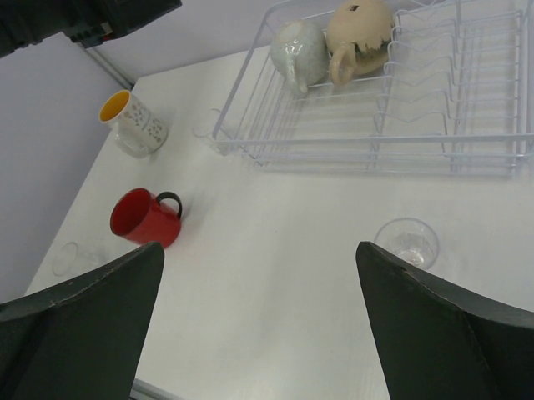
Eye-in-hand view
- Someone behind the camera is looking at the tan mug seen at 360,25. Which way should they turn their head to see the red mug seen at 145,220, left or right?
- Left
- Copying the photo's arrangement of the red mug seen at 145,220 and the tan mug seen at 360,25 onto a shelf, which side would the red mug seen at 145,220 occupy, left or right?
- Left
